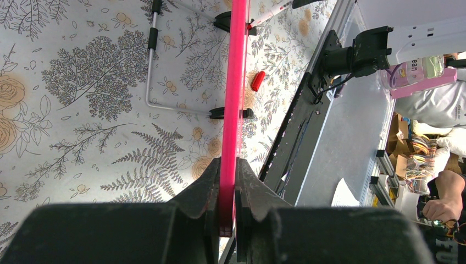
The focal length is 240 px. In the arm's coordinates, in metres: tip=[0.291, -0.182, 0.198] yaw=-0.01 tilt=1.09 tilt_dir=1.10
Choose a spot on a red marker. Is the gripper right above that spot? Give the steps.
Red marker: pixel (259, 76)
Spot straight below the gripper: (133, 154)
Gap right in the image ≈ 0.216 m
Gap up in the image ≈ 0.135 m
Image right, in the arm's axes = (cos(yaw), sin(yaw)) = (cos(-0.01), sin(-0.01)) = (1.000, -0.010)
Image up, in the arm's axes = (-sin(yaw), cos(yaw)) = (0.010, 1.000)
Move = gap right × image right + gap up × image up = 0.216 × (1.000, -0.010) + 0.135 × (0.010, 1.000) = (0.217, 0.133) m
Goal = tip + move = (0.291, -0.182) + (0.217, 0.133) = (0.508, -0.049) m
Distance to move = √(0.217² + 0.133²) = 0.255 m
Lined up (within 0.02 m)? 0.255 ≥ 0.02, so no
